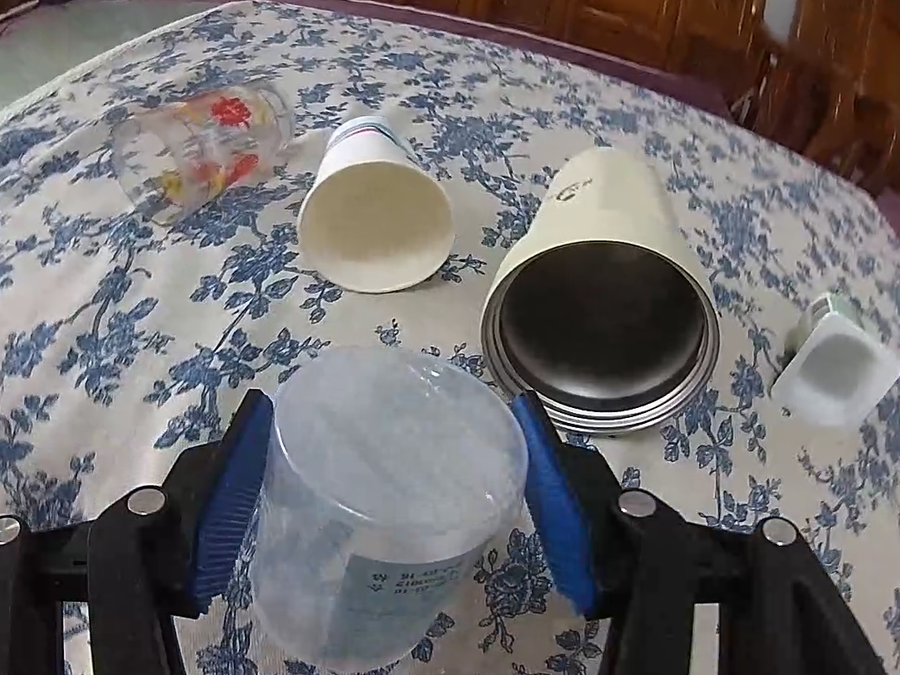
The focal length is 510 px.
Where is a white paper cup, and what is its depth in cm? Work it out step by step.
Position in the image: (373, 220)
Endpoints: (311, 265), (421, 169)
Size in the image = sqrt((421 - 311)^2 + (265 - 169)^2) = 146 px
Actual size: about 6.8 cm
Distance = focal length * actual size / size in the image = 510 * 6.8 / 146 = 23.8 cm
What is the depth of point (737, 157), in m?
0.45
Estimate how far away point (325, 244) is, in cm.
23.5
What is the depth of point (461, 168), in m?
0.34
